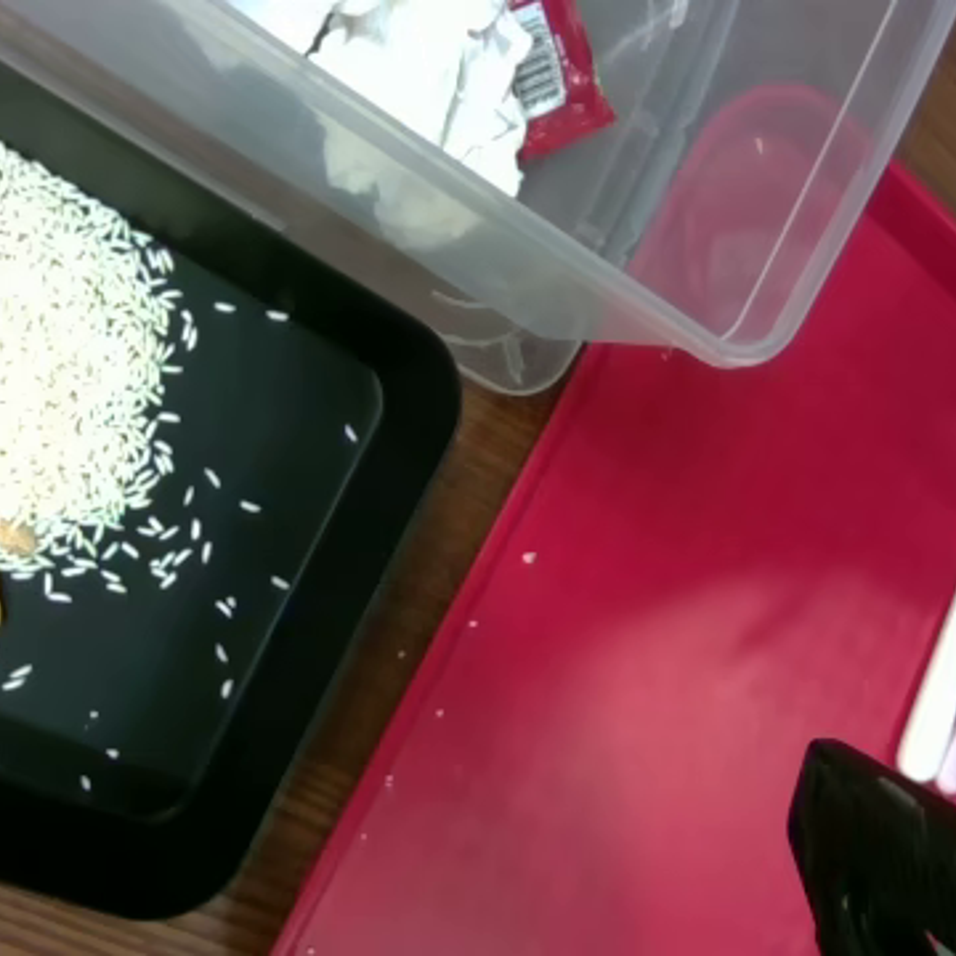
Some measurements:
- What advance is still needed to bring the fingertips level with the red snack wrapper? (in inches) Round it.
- About 10 in.
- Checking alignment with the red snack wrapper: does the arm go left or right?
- Right.
